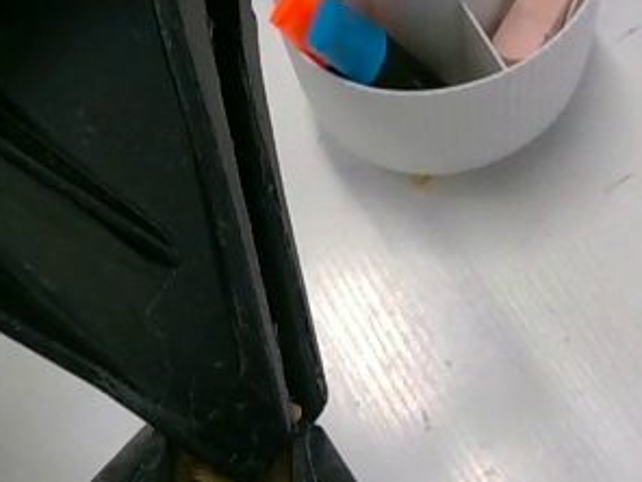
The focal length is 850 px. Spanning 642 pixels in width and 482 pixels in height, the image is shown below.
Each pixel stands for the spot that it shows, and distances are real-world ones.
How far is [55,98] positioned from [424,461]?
31.0 cm

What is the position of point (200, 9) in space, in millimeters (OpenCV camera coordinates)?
(-18, -33, 127)

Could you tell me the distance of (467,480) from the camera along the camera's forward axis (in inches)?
15.24

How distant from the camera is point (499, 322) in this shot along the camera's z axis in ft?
1.36

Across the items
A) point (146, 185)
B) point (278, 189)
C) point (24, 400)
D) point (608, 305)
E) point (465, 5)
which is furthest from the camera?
point (24, 400)

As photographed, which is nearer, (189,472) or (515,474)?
(189,472)

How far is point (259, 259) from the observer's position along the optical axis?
0.14 metres

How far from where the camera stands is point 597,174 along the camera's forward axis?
0.44 m

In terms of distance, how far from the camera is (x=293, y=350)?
14.3 cm

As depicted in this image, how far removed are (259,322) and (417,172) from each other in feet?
1.04

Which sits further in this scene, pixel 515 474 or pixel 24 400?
pixel 24 400

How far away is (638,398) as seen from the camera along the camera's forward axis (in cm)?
38.9

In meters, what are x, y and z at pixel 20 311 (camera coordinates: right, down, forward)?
(-0.046, 0.011, 0.126)

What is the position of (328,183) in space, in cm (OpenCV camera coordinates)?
(0.3, -3.0, 46.6)

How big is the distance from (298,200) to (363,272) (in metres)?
0.06

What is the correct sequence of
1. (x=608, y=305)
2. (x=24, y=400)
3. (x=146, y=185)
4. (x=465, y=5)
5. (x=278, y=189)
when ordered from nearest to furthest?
(x=146, y=185) < (x=278, y=189) < (x=465, y=5) < (x=608, y=305) < (x=24, y=400)

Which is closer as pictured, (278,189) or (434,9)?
(278,189)

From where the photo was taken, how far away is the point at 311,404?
0.14 meters

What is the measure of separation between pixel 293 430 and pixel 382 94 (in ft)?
0.83

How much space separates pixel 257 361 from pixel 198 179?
0.03 m

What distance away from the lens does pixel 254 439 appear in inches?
5.04

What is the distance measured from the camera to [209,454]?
12.9 centimetres

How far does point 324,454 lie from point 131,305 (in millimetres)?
37
